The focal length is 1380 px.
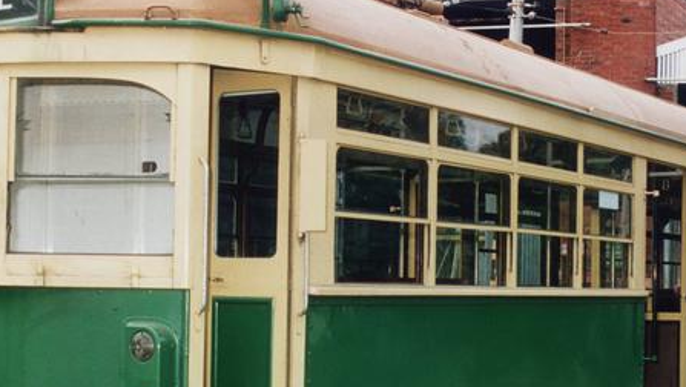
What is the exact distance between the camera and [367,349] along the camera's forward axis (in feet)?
19.7

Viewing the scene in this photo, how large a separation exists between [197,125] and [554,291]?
278 cm

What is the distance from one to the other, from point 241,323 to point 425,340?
106 centimetres

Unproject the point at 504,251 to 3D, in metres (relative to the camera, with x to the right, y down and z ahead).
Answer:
(0.82, 0.29, 7.03)

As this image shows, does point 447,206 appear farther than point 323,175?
Yes

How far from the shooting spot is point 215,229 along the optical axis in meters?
5.73

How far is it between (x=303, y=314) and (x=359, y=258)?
0.47m

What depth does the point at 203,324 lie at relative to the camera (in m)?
5.48

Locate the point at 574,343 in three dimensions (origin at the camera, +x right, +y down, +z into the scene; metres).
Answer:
(1.31, 0.85, 7.81)

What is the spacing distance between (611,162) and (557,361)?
1.33 metres

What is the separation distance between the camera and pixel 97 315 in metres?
5.50

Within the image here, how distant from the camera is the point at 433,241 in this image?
640cm

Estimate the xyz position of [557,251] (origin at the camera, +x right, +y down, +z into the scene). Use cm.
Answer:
(118, 32, 757)

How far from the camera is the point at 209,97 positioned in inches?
219

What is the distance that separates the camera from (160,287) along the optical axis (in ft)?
17.9

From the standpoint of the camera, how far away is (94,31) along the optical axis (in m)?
5.56

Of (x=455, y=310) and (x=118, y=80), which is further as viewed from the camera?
(x=455, y=310)

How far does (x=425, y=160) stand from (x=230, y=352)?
1.32 meters

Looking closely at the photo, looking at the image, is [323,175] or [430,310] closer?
[323,175]

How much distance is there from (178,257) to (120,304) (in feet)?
0.99

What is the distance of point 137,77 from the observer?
5.56 m
